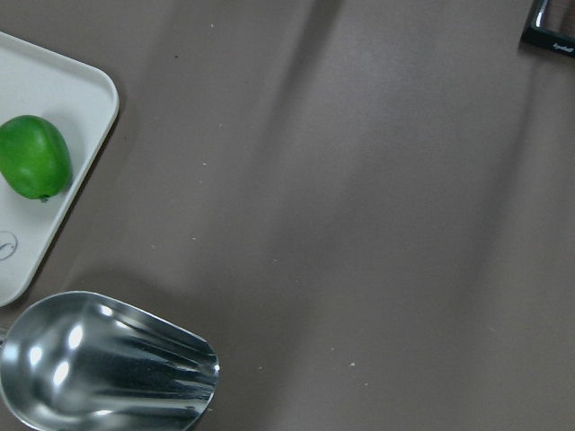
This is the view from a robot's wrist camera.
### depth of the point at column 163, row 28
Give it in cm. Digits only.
37.8

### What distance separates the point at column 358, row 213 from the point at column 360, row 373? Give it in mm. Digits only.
125

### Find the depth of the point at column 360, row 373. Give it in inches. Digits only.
12.5

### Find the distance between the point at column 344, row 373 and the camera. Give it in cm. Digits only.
31.8

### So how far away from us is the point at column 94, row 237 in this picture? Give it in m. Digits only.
0.346

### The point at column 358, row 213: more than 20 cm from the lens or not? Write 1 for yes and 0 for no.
1

